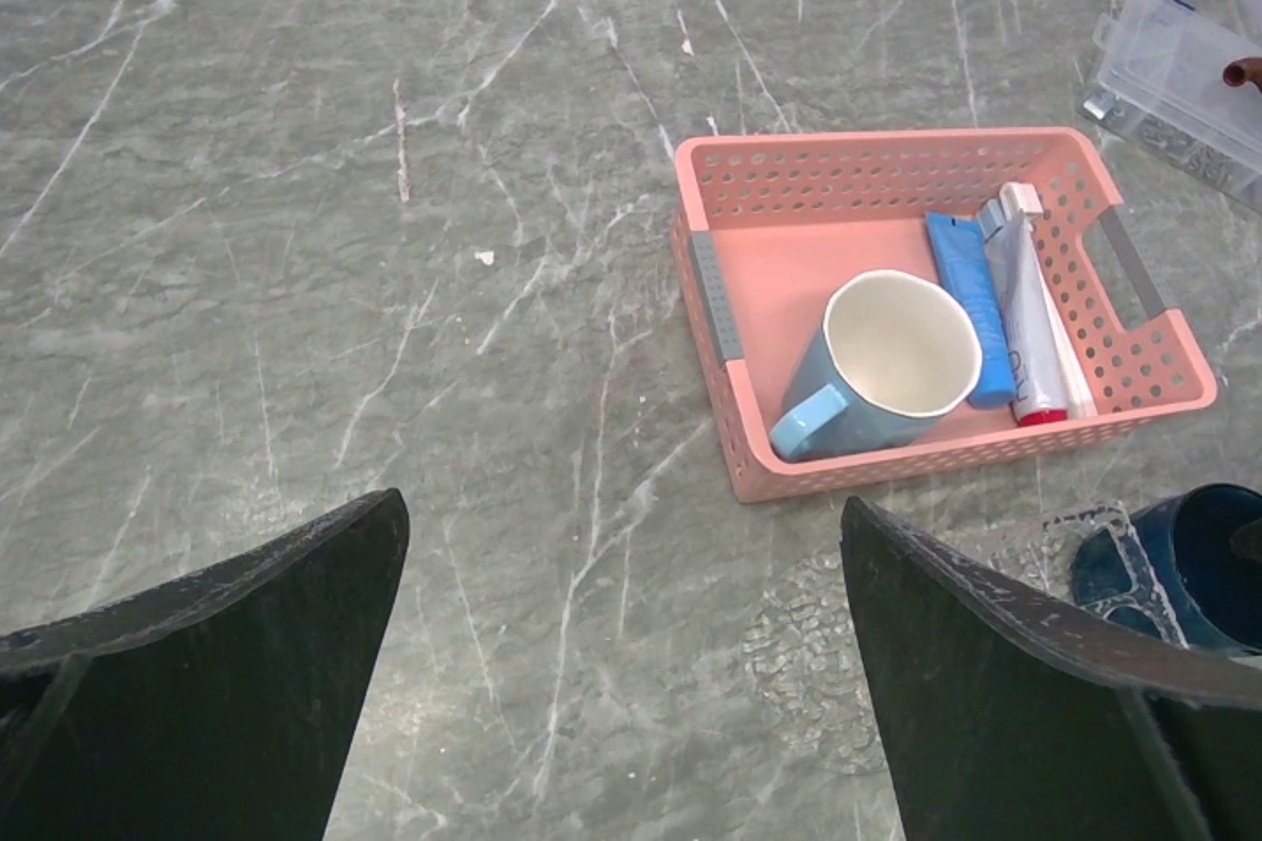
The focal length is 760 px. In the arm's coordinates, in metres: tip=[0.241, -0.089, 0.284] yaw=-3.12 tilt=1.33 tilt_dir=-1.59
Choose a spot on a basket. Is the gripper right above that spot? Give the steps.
Basket: at (801, 210)
Spot straight below the gripper: (536, 678)
Offset right in the image: about 0.155 m
Offset up in the image: about 0.308 m
Image right, in the arm's axes = (cos(yaw), sin(yaw)) = (cos(-3.12), sin(-3.12)) = (-1.000, -0.022)
Image up, in the arm's axes = (-sin(yaw), cos(yaw)) = (0.022, -1.000)
Move = offset right * image right + offset up * image up = 0.155 * (-1.000, -0.022) + 0.308 * (0.022, -1.000) = (-0.148, -0.311) m
Target = tip + move = (0.241, -0.089) + (-0.148, -0.311) = (0.093, -0.400) m
Distance to move = sqrt((-0.148)^2 + (-0.311)^2) = 0.344 m
Lined up (within 0.02 m)? 0.344 >= 0.02, so no
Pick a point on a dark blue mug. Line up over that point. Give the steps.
Dark blue mug: at (1248, 612)
Spot straight below the gripper: (536, 678)
Offset right in the image: about 0.390 m
Offset up in the image: about 0.041 m
Image right, in the arm's axes = (cos(yaw), sin(yaw)) = (cos(-3.12), sin(-3.12)) = (-1.000, -0.022)
Image up, in the arm's axes = (-sin(yaw), cos(yaw)) = (0.022, -1.000)
Move = offset right * image right + offset up * image up = 0.390 * (-1.000, -0.022) + 0.041 * (0.022, -1.000) = (-0.389, -0.050) m
Target = tip + move = (0.241, -0.089) + (-0.389, -0.050) = (-0.148, -0.139) m
Distance to move = sqrt((-0.389)^2 + (-0.050)^2) = 0.392 m
Already lined up (within 0.02 m)? 0.392 >= 0.02, so no
